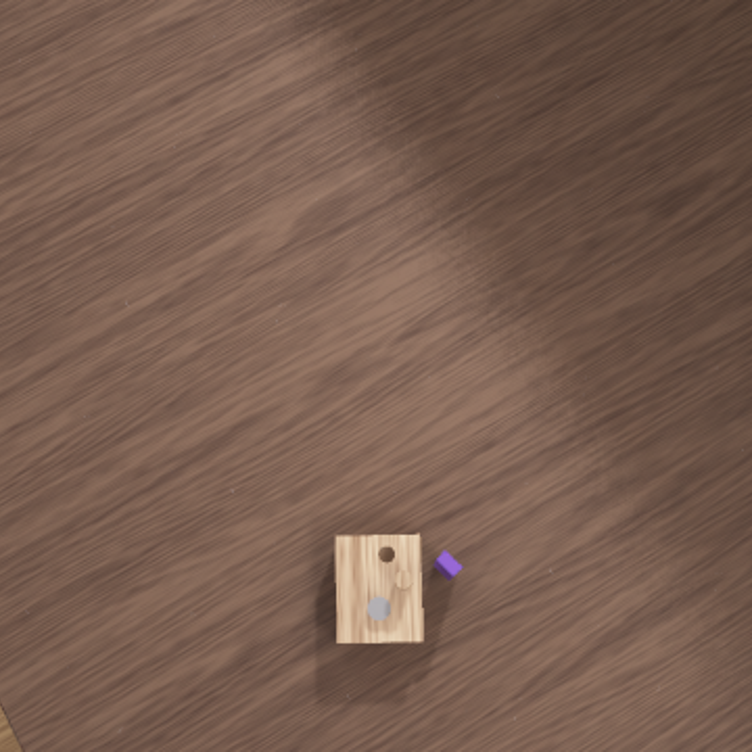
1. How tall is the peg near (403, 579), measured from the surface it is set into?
~23 millimeters
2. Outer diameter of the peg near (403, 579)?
~11 millimeters
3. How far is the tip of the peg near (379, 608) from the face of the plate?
~7 millimeters
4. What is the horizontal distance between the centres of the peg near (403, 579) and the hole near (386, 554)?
~20 millimeters
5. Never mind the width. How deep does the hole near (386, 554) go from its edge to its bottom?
~9 millimeters
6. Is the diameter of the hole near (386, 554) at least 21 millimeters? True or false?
false
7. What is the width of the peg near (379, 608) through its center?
~14 millimeters
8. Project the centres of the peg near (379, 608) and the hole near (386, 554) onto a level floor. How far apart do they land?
~34 millimeters
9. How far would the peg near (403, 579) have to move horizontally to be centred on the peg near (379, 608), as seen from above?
~23 millimeters
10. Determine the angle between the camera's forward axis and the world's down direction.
~14 degrees
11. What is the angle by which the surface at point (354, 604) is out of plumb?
~90 degrees
